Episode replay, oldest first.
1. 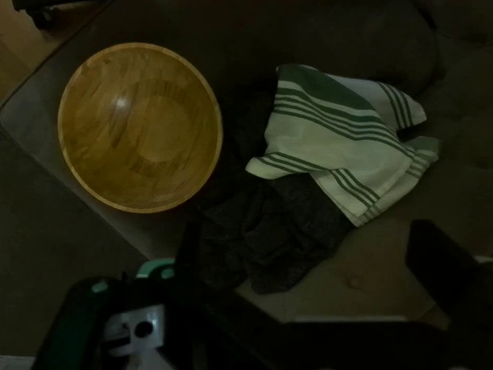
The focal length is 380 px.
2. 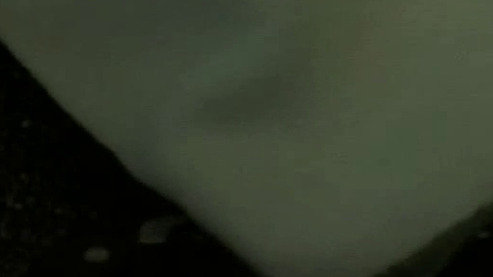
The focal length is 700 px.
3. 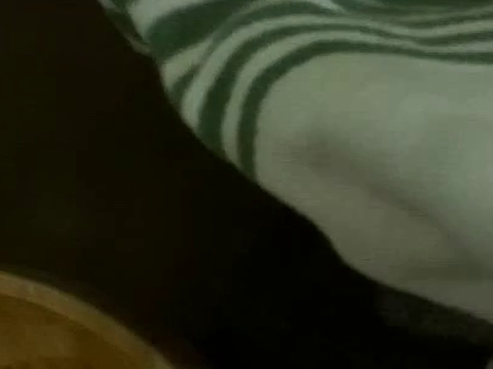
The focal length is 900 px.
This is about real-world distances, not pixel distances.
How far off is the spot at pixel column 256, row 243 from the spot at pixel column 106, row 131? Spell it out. eleven centimetres
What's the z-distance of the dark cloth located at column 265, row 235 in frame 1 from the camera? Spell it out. seventy-one centimetres
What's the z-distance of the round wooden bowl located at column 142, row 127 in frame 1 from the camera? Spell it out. seventy-five centimetres
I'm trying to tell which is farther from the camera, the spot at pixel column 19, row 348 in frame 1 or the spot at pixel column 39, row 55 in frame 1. the spot at pixel column 39, row 55 in frame 1
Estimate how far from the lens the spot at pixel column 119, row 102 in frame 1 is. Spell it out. seventy-two centimetres
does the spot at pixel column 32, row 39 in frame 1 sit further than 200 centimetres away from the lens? nope
